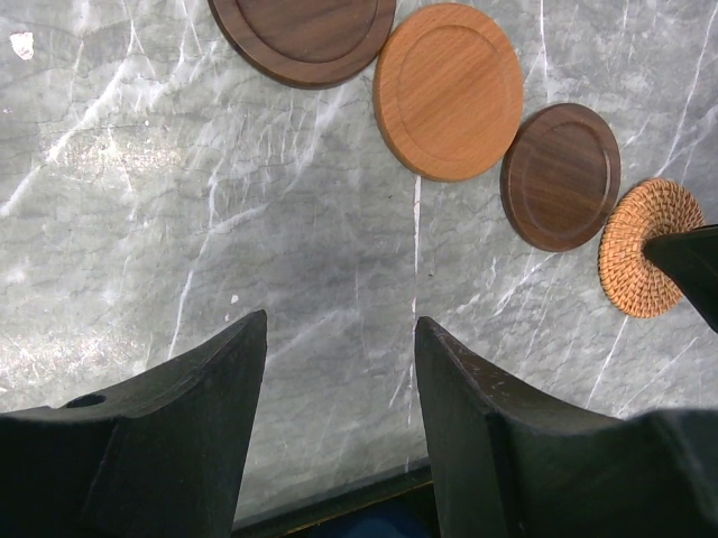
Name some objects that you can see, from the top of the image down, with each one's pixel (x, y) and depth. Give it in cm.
dark brown wooden coaster: [316, 44], 20.6 cm
dark brown wooden coaster: [449, 81], 23.1 cm
dark brown wooden coaster: [560, 185], 26.8 cm

